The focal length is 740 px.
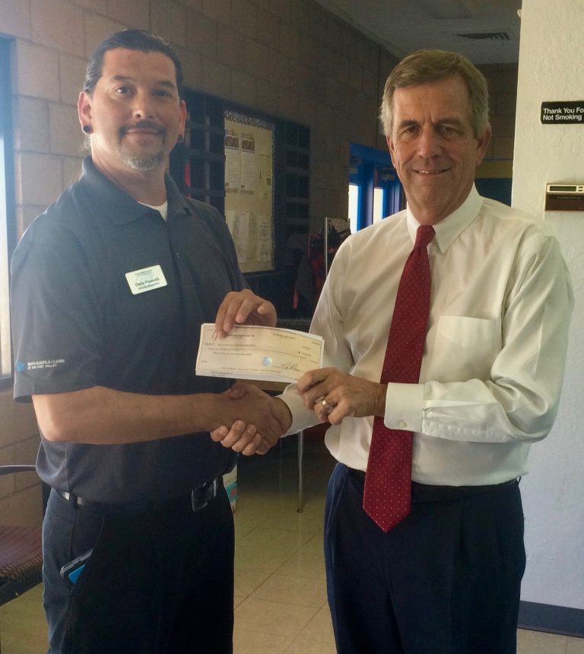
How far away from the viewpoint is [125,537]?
1679 mm

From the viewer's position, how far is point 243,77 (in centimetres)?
507

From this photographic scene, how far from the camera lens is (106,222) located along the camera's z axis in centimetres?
170

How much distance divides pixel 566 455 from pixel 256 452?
152 centimetres

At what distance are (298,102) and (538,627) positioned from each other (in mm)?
4364

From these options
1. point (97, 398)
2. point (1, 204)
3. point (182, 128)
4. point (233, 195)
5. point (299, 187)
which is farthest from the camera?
point (299, 187)

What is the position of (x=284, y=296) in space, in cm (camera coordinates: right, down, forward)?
(-6, -24, 573)

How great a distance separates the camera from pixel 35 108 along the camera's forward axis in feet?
10.4

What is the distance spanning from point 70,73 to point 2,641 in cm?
242

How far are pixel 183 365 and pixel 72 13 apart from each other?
233 cm

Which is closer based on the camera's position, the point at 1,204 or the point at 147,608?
the point at 147,608

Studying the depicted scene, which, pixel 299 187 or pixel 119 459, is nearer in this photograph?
pixel 119 459

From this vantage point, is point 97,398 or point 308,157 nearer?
point 97,398

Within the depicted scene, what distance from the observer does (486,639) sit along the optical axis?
5.56ft

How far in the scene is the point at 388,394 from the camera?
1.59m

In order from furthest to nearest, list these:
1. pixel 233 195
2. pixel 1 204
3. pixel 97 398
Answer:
pixel 233 195 > pixel 1 204 > pixel 97 398

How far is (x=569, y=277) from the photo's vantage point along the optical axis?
5.56 feet

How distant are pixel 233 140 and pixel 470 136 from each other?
3495 millimetres

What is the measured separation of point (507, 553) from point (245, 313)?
806mm

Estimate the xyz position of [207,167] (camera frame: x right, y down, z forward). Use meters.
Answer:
(-0.53, -1.00, 4.63)

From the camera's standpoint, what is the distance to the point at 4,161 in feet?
10.2

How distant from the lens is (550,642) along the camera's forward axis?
287 cm

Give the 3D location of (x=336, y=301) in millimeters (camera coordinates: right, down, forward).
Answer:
(113, -64, 1868)
